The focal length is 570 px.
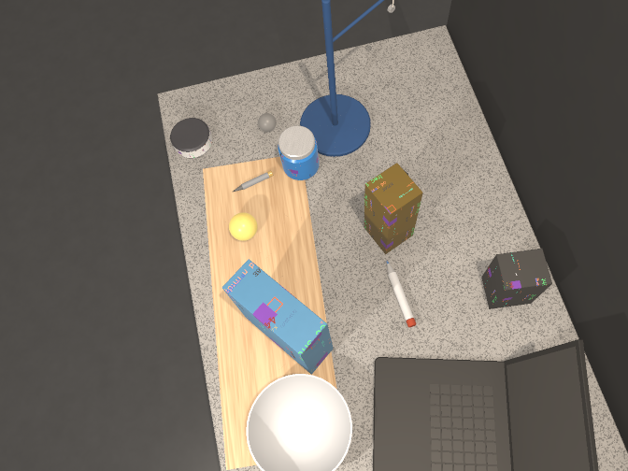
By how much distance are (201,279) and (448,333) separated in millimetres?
491

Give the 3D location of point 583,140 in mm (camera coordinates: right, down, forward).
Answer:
(418, -147, 863)

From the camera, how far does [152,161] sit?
2.067 metres

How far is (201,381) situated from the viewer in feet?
5.775

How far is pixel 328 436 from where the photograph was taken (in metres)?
0.995

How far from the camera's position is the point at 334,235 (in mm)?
1146

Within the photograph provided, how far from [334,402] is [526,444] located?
1.070ft

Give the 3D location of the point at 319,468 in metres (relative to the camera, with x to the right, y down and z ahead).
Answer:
(0.009, 0.394, 0.957)

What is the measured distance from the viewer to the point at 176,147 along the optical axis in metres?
1.212

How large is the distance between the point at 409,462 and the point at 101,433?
1125 mm

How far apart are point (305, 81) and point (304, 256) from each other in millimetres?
423

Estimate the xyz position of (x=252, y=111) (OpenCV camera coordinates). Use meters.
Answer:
(-0.137, -0.277, 1.270)

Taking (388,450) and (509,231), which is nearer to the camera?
(388,450)

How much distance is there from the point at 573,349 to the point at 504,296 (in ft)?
0.585

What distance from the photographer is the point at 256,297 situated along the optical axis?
89.0 cm

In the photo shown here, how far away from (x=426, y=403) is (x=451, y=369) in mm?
76

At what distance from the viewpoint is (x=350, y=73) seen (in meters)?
1.290

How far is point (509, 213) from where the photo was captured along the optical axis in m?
1.134

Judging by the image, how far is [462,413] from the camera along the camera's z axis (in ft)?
3.245

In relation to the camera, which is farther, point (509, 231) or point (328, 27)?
point (509, 231)
